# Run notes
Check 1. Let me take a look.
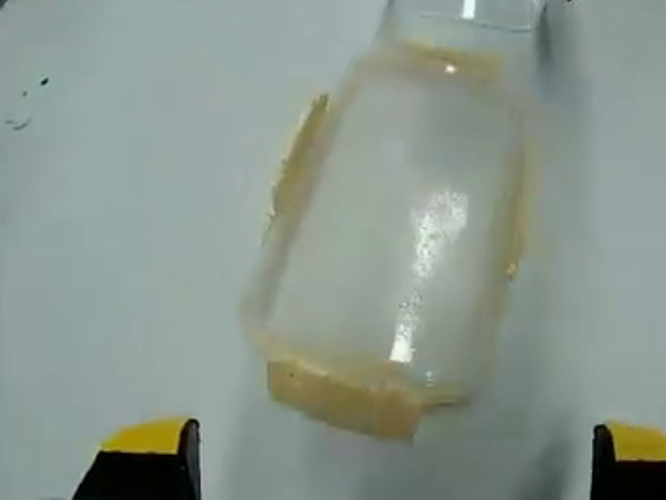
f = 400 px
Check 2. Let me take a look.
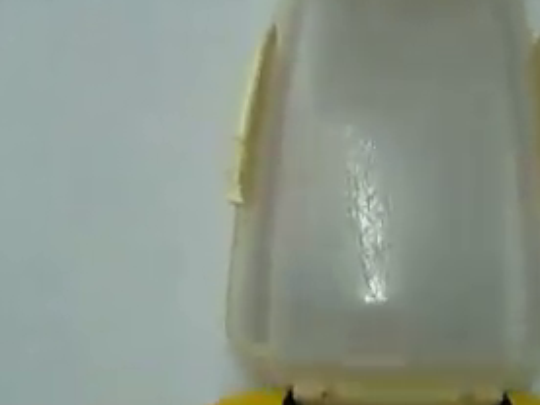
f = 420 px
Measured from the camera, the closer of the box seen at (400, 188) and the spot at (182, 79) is the box seen at (400, 188).
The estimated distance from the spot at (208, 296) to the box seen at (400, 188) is 0.077 m.
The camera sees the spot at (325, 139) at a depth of 0.142 m.
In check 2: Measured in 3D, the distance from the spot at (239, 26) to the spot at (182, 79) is 0.036 m.
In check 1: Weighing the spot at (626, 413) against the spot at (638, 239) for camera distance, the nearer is the spot at (626, 413).
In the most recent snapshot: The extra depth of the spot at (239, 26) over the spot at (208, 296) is 0.036 m.
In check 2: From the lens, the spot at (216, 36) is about 0.184 m away.
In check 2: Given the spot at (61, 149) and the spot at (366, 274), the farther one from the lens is the spot at (61, 149).
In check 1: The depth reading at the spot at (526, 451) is 0.136 m.
